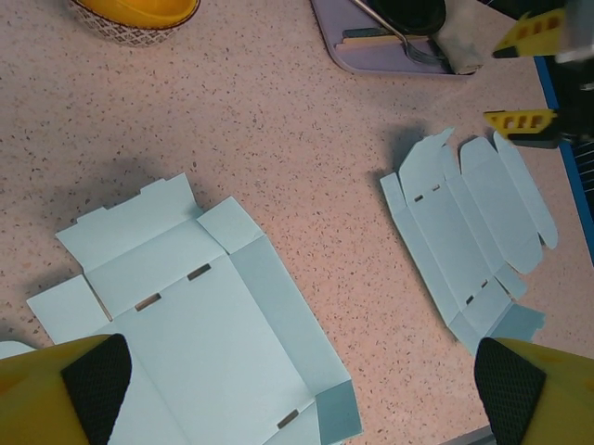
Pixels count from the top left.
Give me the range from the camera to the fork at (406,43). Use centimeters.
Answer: 52.5 cm
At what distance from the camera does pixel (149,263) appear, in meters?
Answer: 0.285 m
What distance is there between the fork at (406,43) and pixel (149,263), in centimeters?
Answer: 47.0 cm
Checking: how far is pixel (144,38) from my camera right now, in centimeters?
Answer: 29.0 cm
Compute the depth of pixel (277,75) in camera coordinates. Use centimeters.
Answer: 41.0 cm
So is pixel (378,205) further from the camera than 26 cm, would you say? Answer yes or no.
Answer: yes
